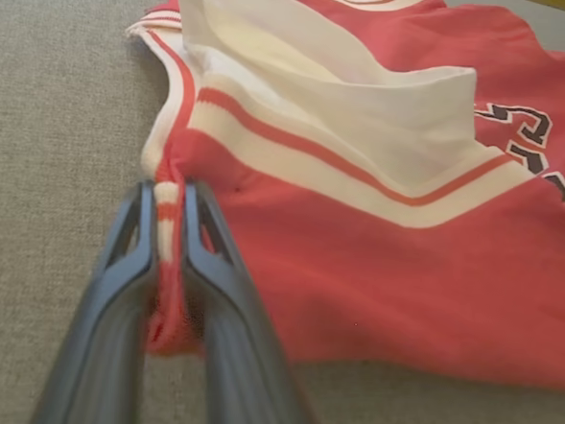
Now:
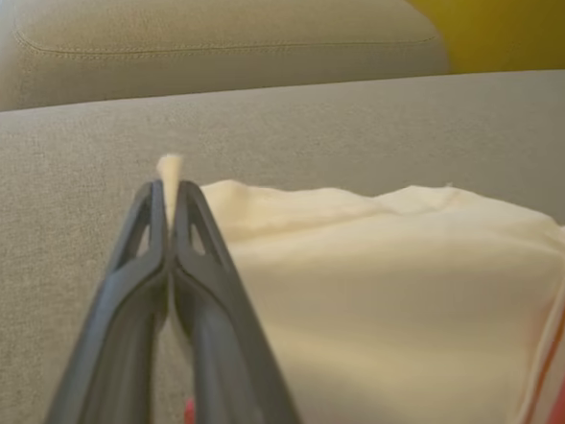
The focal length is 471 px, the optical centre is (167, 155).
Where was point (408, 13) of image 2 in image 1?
out of view
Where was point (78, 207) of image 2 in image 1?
out of view
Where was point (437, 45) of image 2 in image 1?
out of view
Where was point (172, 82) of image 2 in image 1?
out of view
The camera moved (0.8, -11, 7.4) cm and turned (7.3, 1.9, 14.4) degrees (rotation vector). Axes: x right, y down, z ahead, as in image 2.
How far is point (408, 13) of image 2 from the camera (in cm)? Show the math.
Same point in image 1: out of view, so can't triangulate
Estimated depth ≈ 61.4 cm
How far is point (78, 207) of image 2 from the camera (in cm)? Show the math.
Same point in image 1: out of view, so can't triangulate
Estimated depth ≈ 23.4 cm
